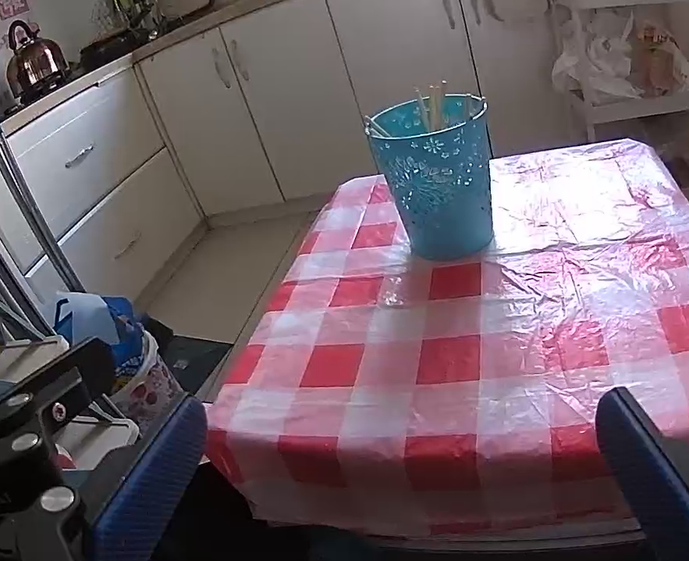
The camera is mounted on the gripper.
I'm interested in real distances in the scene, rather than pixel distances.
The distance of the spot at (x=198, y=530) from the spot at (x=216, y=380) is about 0.79 metres.
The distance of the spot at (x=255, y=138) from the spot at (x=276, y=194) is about 0.22 metres.
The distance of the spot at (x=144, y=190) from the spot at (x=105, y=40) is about 0.69 metres.
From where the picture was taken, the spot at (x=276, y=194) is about 1.69 metres away.
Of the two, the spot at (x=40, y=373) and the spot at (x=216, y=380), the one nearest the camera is the spot at (x=40, y=373).
